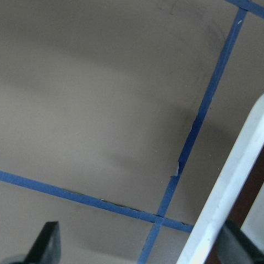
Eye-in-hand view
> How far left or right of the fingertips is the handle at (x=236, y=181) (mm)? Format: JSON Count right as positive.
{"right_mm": 52}
